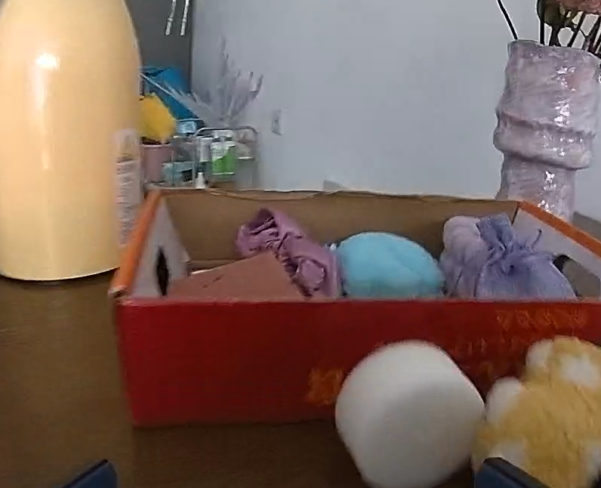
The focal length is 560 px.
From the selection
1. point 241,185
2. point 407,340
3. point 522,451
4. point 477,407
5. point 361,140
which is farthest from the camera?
point 241,185

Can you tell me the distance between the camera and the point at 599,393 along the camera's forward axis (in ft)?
0.709

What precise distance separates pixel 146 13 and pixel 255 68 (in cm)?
106.8

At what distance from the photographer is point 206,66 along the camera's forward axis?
270.5 cm

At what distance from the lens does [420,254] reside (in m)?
0.435

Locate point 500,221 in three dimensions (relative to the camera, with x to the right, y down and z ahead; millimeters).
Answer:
(142, -19, 386)

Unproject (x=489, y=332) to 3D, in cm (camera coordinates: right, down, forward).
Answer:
(9.6, 4.3, 27.2)

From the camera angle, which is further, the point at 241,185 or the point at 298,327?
the point at 241,185

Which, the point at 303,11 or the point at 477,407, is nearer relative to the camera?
the point at 477,407

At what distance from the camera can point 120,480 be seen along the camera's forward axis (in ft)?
0.730

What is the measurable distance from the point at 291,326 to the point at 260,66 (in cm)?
199.4

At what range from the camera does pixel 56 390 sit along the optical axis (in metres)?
0.285

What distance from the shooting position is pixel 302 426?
0.271 metres

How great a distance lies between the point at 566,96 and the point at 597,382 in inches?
19.65

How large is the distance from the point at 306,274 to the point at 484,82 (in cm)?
88.3

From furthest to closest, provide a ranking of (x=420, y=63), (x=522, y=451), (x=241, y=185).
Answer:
(x=241, y=185) → (x=420, y=63) → (x=522, y=451)

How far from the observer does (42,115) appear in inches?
15.58

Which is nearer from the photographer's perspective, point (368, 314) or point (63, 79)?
point (368, 314)

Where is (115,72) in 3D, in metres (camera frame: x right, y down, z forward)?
(-0.146, -0.141, 0.423)

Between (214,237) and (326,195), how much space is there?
9.9 centimetres

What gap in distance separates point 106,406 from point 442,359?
17.2cm

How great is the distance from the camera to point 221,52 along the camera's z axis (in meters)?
2.507

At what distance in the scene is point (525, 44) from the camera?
628 millimetres
